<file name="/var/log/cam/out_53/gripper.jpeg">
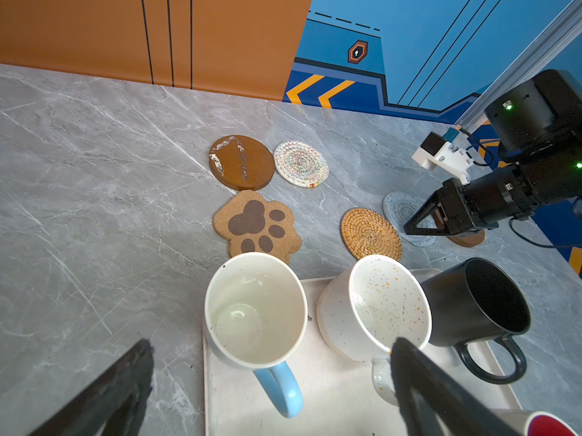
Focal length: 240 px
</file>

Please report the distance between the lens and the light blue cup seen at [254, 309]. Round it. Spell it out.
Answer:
twenty-nine centimetres
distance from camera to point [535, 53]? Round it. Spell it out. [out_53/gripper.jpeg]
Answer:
sixty-three centimetres
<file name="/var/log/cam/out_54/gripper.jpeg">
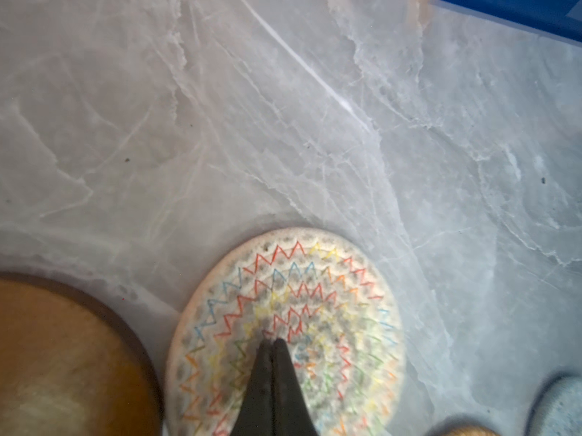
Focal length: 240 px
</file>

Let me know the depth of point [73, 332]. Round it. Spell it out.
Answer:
seven centimetres
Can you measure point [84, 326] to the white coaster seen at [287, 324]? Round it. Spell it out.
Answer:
seven centimetres
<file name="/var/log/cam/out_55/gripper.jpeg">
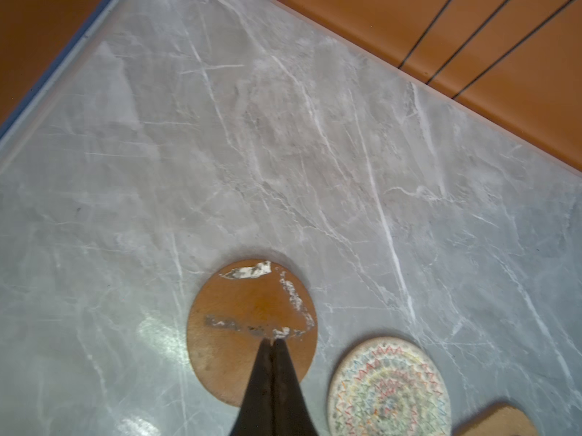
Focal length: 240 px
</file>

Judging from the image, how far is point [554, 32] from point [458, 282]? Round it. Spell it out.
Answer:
twenty-one centimetres
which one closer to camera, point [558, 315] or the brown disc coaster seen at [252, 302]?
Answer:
the brown disc coaster seen at [252, 302]
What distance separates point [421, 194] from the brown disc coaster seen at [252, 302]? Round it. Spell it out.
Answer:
nineteen centimetres
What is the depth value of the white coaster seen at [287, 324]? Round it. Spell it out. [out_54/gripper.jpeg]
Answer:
eleven centimetres
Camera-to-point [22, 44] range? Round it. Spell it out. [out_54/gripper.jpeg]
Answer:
eight centimetres
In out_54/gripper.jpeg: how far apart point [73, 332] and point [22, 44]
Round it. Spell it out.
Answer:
nine centimetres
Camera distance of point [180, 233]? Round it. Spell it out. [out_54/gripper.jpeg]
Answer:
nine centimetres
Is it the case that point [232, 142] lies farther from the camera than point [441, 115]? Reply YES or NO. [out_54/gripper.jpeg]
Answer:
NO
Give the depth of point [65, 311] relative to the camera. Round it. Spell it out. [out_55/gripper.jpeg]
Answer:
nineteen centimetres
